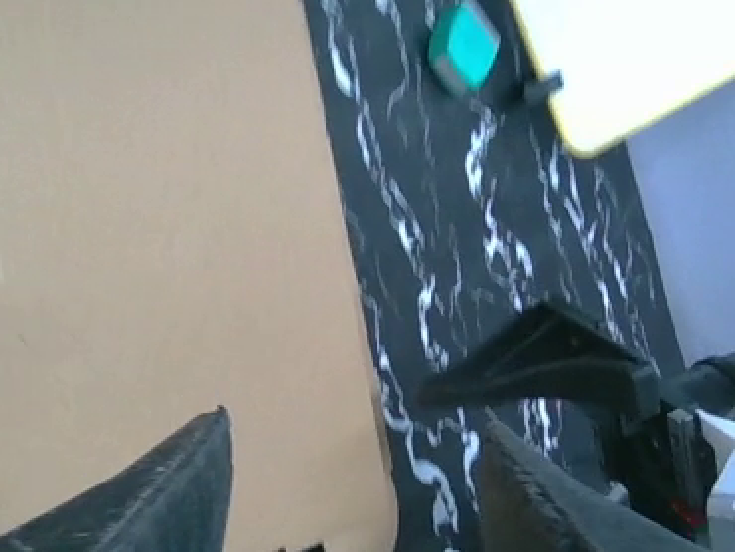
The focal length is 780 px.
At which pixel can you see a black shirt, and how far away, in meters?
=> I can't find the black shirt in this picture.
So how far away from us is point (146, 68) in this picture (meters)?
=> It's 0.283 m away.
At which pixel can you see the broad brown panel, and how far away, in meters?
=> (56, 175), 0.252 m
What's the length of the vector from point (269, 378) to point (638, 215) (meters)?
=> They're about 0.502 m apart.
